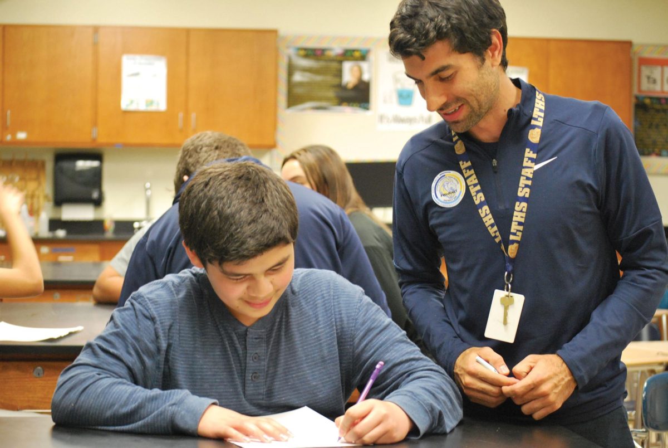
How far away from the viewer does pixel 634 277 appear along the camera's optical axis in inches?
58.3

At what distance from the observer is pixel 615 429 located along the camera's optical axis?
1.52 metres

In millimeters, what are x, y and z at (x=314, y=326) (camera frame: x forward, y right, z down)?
(1482, -38, 201)

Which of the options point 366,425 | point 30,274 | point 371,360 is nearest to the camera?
point 366,425

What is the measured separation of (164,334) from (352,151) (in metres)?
5.54

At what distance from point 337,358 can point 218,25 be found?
18.5ft

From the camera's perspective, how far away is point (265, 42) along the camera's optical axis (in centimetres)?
629

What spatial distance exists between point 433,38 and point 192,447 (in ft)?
2.82

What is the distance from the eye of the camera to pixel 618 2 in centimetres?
696

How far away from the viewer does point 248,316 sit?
1.43 m

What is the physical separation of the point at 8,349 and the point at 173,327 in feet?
3.16

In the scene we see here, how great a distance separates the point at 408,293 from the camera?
171 centimetres

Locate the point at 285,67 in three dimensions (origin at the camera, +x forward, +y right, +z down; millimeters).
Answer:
(6664, -426, -1385)

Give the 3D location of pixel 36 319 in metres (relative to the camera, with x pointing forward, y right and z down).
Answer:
(2.51, -0.99, 0.32)

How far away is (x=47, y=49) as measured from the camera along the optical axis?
627cm

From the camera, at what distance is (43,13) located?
655 cm

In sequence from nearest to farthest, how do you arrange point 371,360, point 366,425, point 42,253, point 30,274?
point 366,425 < point 371,360 < point 30,274 < point 42,253

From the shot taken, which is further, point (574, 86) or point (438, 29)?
point (574, 86)

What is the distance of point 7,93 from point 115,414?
5726 millimetres

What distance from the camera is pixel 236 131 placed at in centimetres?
629

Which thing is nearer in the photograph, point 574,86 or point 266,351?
point 266,351

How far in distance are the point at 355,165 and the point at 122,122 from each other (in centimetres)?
198

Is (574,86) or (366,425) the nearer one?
(366,425)
